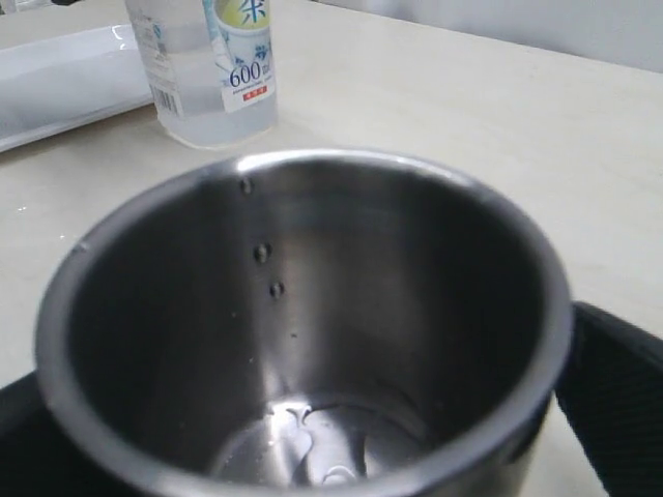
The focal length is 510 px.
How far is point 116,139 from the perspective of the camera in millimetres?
300

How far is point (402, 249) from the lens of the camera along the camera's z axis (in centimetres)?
10.9

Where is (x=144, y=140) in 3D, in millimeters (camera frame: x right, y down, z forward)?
(-108, -51, 298)

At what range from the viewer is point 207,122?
10.95 inches

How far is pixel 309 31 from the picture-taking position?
0.490 metres

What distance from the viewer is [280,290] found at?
0.389 ft

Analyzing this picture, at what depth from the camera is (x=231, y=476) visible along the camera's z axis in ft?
0.405

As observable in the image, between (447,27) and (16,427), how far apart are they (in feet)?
1.669

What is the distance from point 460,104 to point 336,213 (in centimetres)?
25.1

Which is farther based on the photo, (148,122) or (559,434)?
(148,122)

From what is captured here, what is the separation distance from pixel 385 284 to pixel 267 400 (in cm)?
4.6

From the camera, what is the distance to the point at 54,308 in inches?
2.74

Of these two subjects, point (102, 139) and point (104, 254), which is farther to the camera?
point (102, 139)

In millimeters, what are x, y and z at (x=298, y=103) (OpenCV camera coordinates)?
(-21, -83, 341)

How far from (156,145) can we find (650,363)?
0.868ft

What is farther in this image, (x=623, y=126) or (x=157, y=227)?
(x=623, y=126)

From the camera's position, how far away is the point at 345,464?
0.128 metres
